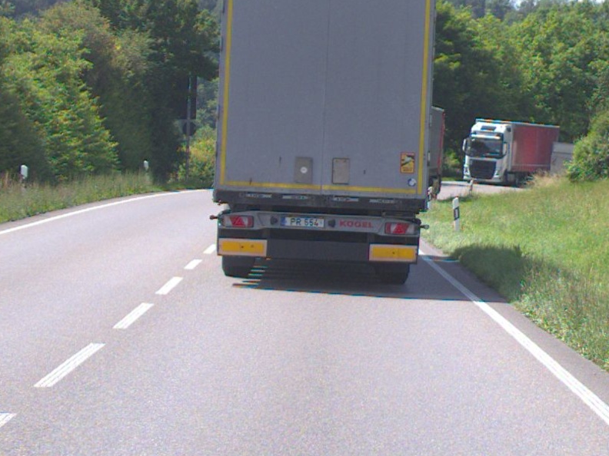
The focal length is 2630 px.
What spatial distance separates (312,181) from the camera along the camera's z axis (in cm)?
3058

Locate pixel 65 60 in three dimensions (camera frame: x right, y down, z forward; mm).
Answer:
(-7122, -4981, 78855)

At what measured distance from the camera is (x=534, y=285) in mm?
30740

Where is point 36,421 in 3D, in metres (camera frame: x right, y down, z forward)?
(-1.48, 1.06, 14.68)

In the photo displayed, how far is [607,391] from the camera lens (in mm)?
17414

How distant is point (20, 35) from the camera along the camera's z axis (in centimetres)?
6945

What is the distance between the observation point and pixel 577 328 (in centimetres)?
2419

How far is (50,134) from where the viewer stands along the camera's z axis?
69189mm

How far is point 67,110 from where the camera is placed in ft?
247

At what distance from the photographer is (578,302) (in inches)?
1036

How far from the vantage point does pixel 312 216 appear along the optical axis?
3082 centimetres
